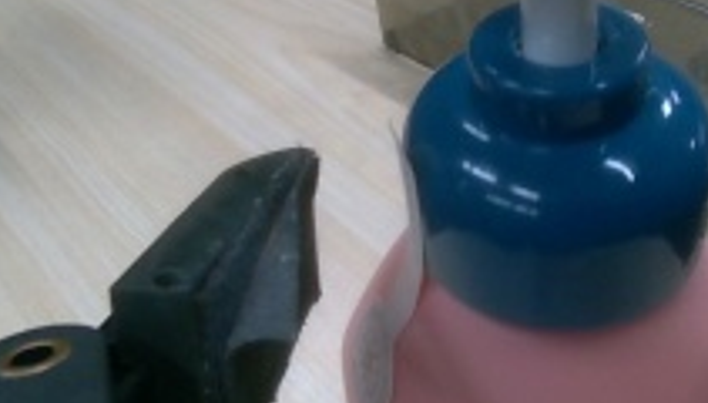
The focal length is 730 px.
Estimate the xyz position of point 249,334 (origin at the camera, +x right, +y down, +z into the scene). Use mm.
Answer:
(-10, 14, 80)

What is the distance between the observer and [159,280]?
72mm

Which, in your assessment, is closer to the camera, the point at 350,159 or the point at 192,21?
the point at 350,159

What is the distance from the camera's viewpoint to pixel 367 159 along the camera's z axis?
0.282m

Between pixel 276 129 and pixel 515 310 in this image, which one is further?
pixel 276 129

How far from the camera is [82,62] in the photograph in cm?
36.9

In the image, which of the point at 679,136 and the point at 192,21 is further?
the point at 192,21

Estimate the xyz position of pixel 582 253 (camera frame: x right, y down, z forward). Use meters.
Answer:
(0.024, 0.006, 0.074)

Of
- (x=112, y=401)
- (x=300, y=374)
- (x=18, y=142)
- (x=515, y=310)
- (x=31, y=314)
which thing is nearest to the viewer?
(x=112, y=401)

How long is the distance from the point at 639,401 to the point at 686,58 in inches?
5.77

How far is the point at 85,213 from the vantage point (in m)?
0.288

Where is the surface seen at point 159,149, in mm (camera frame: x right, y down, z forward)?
(-76, -21, 309)

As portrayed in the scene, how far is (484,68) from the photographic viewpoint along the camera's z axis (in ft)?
0.246

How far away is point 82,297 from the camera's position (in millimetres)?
258

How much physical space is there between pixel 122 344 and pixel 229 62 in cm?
29.1

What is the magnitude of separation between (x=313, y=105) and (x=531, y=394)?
0.779 feet

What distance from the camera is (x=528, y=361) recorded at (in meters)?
0.086

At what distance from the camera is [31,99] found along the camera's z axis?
1.152ft

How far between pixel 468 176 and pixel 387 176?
19.6 cm

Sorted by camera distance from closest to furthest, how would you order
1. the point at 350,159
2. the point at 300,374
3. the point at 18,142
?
1. the point at 300,374
2. the point at 350,159
3. the point at 18,142

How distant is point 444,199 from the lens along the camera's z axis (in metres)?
0.081

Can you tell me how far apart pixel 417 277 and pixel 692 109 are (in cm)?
4.4

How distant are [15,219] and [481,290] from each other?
24.9cm
